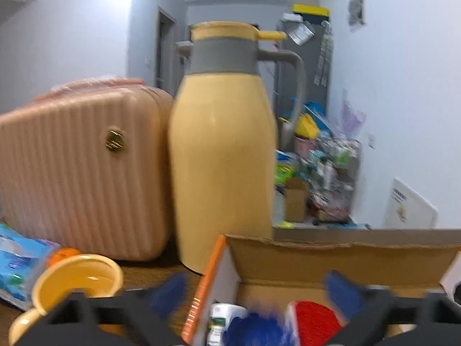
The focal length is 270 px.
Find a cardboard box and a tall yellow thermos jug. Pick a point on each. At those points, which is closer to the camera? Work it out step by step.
Cardboard box: pixel (247, 272), depth ~ 32.6 cm
Tall yellow thermos jug: pixel (223, 126), depth ~ 28.2 cm
Depths: 28.2 < 32.6
Closer to the camera: tall yellow thermos jug
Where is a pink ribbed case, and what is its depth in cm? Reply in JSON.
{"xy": [70, 191], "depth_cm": 28.9}
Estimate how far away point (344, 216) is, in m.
2.056
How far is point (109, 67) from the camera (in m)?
2.014
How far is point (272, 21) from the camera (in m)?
3.637
